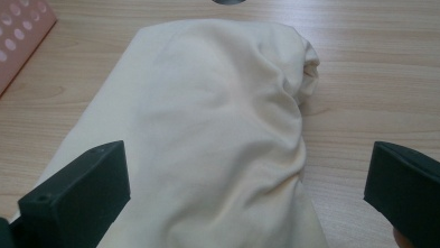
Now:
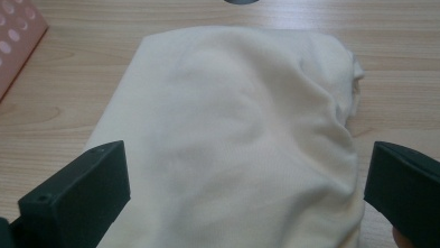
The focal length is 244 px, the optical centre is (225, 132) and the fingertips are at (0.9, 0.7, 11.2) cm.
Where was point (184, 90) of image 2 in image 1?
[167, 69]
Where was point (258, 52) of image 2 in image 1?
[228, 38]
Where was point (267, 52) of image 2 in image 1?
[234, 38]
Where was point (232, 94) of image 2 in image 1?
[205, 72]
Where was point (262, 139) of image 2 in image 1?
[225, 105]
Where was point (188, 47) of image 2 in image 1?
[174, 36]
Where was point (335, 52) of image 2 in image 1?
[290, 38]
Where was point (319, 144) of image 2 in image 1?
[271, 109]
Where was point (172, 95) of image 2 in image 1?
[157, 74]
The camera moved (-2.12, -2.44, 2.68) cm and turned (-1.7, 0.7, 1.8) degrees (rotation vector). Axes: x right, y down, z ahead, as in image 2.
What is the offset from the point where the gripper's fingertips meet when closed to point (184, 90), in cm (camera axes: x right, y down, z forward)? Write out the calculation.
In image 1: (167, 69)
Lens distortion: small
With the camera's turn undone = (167, 69) rotated by (1.7, -0.7, -1.8) degrees = (161, 63)
Shift in y = 63 - 90 = -27 px
Pixels from centre = 63 - 132 = -69 px
Depth = (focal length · move down - pixels from centre · move ahead) / shift = (244 · (-2.44) - (-69) · 2.68) / (-27) = (-595.36 - (-184.92)) / (-27) = -410.44 / (-27) = 15.2 cm
Right of the camera = (x - centre x) · depth / focal length = (184 - 225) · 15.2 / 244 = -2.6 cm
Down from the camera = (y - centre y) · depth / focal length = (90 - 132) · 15.2 / 244 = -2.6 cm
From the fingertips = (right, down, depth) - fingertips = (-2.6, -2.6, 15.2) - (0.9, 0.7, 11.2) = (-3.5, -3.3, 4.0) cm
If I closed now, would that point be between the fingertips? no
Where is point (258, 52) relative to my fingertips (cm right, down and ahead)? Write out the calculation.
In image 1: (228, 38)
Lens distortion: small
With the camera's turn undone = (228, 38) rotated by (1.7, -0.7, -1.8) degrees = (222, 30)
Shift in x = 222 - 258 = -36 px
Pixels from centre = 222 - 225 = -3 px
Depth = (focal length · move right - pixels from centre · move ahead) / shift = (244 · (-2.12) - (-3) · 2.68) / (-36) = (-517.28 - (-8.04)) / (-36) = -509.24 / (-36) = 14.1 cm
Right of the camera = (x - centre x) · depth / focal length = (258 - 225) · 14.1 / 244 = 1.9 cm
Down from the camera = (y - centre y) · depth / focal length = (52 - 132) · 14.1 / 244 = -4.6 cm
From the fingertips = (right, down, depth) - fingertips = (1.9, -4.6, 14.1) - (0.9, 0.7, 11.2) = (1.0, -5.3, 2.9) cm
If I closed now, would that point be between the fingertips? no
